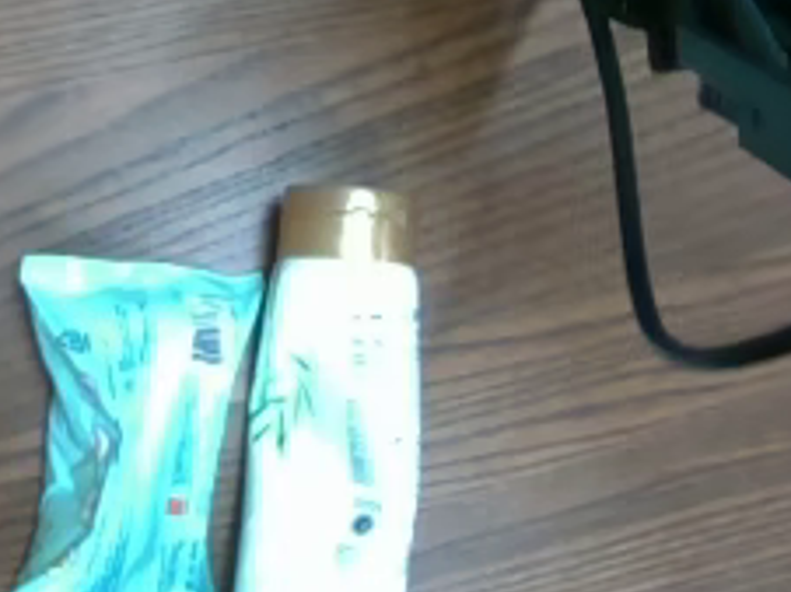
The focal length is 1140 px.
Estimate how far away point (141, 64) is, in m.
0.43
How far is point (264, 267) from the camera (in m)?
0.42
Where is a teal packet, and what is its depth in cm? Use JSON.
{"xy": [138, 324], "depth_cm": 38.1}
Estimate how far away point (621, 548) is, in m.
0.42
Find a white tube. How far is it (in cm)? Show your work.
Location: (334, 380)
Endpoints: (247, 480), (414, 497)
Apparent size = √((414 - 247)² + (497 - 480)²) = 168 px
Actual size ≈ 5.5 cm
Depth = focal length · actual size / apparent size = 1140 · 5.5 / 168 = 37.3 cm
